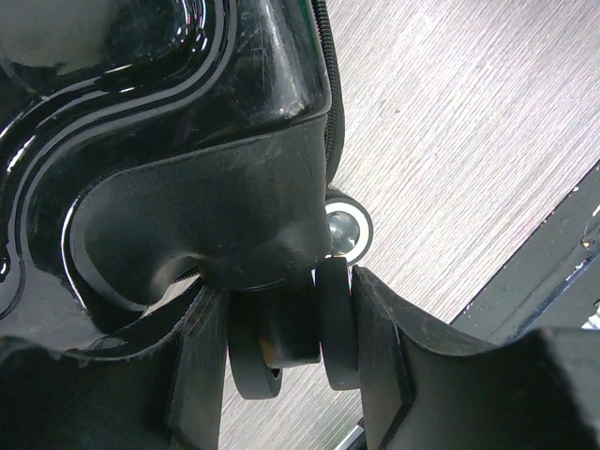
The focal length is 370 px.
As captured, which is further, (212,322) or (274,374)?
(274,374)

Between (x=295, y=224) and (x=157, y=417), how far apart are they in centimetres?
6.8

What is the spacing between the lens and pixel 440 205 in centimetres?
31.5

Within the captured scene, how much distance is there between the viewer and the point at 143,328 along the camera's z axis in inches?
3.23

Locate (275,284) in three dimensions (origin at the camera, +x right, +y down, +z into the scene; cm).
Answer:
(-0.9, 2.0, 12.6)

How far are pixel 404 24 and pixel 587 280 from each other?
28.3 centimetres

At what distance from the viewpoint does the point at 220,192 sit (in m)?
0.108

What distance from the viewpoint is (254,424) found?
0.362m

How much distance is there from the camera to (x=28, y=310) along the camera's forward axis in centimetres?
11.7

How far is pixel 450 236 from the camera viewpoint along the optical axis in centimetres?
32.3

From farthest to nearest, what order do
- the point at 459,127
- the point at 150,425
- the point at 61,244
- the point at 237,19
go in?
the point at 459,127, the point at 61,244, the point at 237,19, the point at 150,425

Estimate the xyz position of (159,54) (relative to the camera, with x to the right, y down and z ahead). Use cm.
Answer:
(-3.7, -4.5, 9.5)

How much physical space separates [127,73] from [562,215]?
0.358 meters

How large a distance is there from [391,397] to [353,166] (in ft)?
0.787

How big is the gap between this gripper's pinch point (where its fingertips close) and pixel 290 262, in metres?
0.027

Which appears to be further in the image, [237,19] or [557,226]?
[557,226]

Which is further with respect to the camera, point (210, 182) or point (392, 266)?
point (392, 266)

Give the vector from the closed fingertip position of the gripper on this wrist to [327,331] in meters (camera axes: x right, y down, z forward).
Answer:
(0.013, 0.019, -0.018)

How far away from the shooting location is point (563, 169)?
312mm

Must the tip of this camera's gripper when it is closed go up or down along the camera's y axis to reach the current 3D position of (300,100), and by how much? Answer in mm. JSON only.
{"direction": "up", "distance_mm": 52}

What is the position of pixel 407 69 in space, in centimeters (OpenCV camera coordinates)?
(8.3, -12.3, 28.6)

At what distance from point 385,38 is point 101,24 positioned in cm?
23.9

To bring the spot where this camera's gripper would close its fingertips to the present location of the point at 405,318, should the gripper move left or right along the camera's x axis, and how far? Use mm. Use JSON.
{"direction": "right", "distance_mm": 29}

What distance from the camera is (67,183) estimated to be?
0.104 metres

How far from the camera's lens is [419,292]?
335 millimetres

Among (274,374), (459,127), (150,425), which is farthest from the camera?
(459,127)
